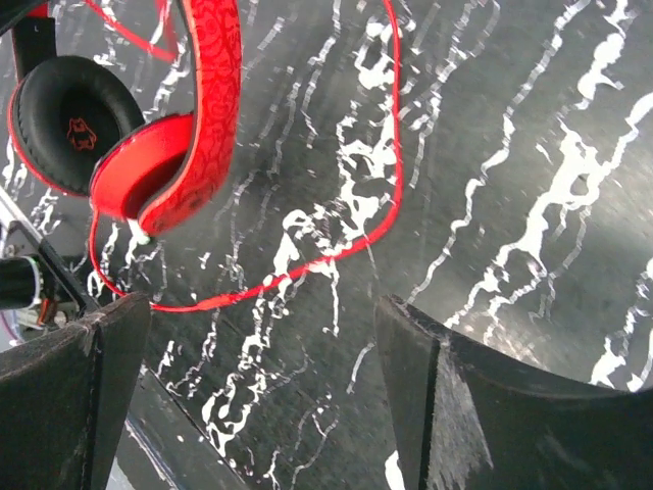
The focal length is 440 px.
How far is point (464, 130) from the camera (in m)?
0.248
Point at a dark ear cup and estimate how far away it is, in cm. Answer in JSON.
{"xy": [76, 111], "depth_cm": 27.6}
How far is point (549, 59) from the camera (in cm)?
22.3
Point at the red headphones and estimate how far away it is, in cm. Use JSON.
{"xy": [147, 168], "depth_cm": 23.2}
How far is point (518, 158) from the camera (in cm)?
23.3
